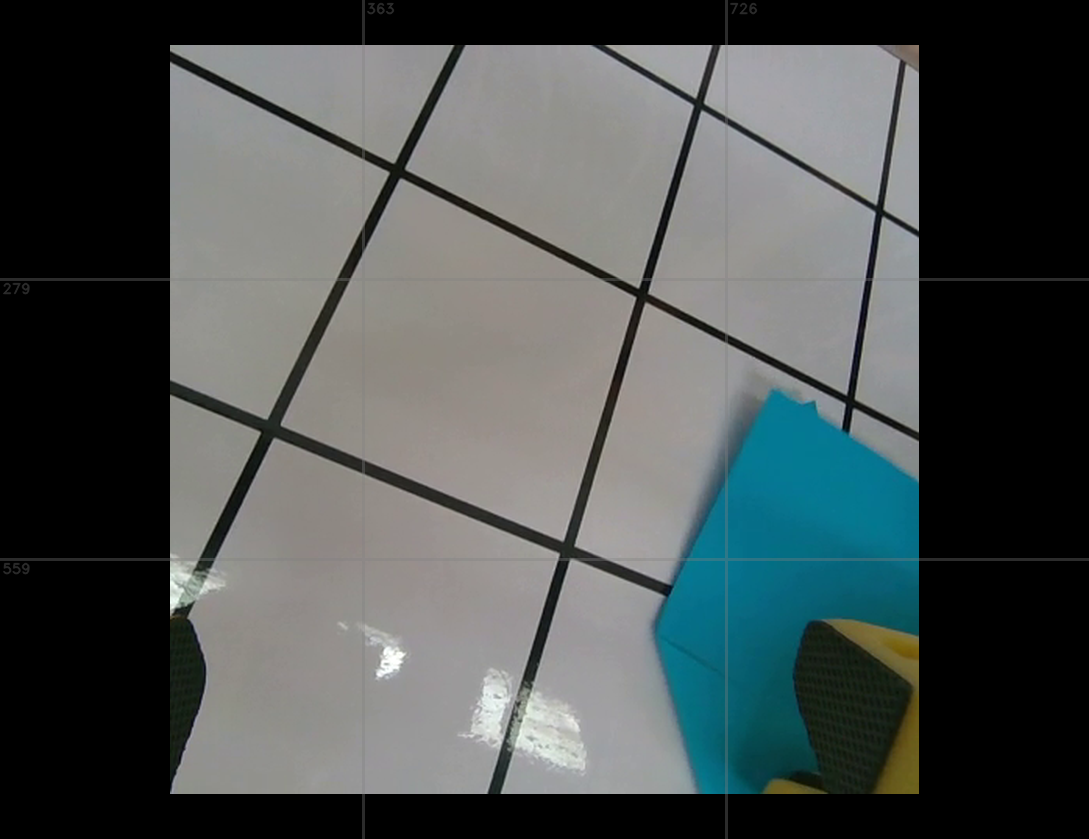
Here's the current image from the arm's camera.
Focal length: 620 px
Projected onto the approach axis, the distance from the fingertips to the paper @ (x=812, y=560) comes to 4.4 inches.
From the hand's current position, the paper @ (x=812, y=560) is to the right.
